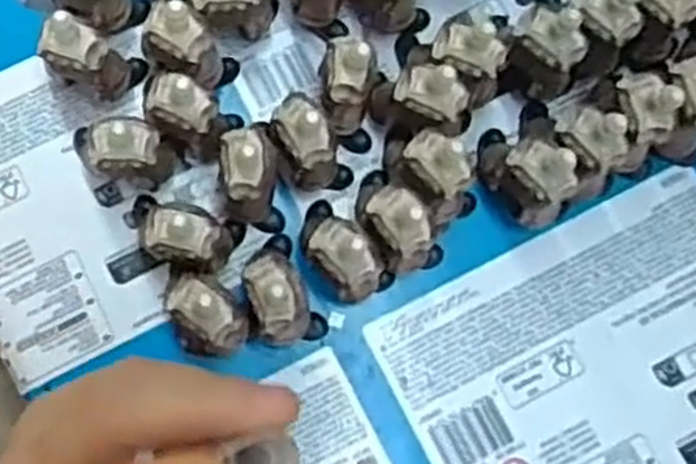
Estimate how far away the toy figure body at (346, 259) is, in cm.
30.4
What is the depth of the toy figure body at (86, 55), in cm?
31.7
